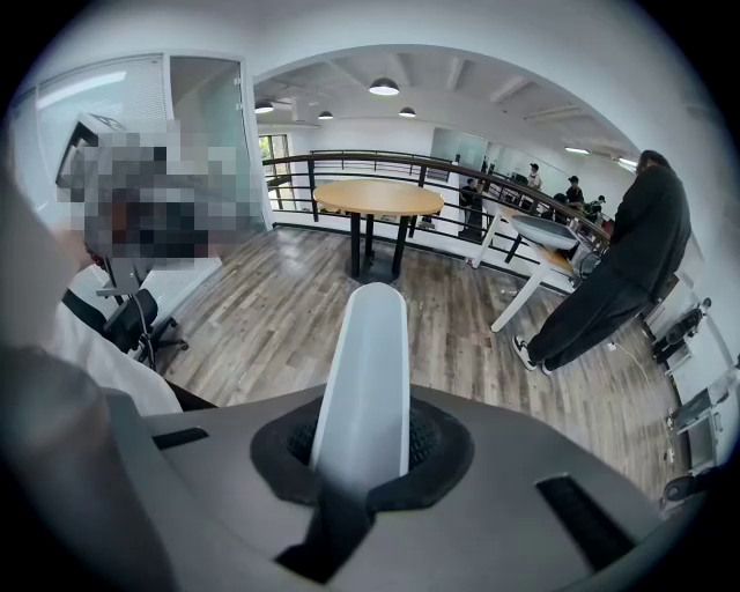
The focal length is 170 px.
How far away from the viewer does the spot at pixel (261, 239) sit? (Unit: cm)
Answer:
About 211.8 centimeters
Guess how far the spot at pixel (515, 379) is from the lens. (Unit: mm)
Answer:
About 950 millimeters
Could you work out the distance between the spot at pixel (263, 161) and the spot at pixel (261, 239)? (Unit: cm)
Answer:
About 111.1 centimeters
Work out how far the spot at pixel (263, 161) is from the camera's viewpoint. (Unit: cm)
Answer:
About 182.8 centimeters
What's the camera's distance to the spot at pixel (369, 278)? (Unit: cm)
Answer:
About 160.8 centimeters
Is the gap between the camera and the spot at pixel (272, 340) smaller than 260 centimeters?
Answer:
Yes
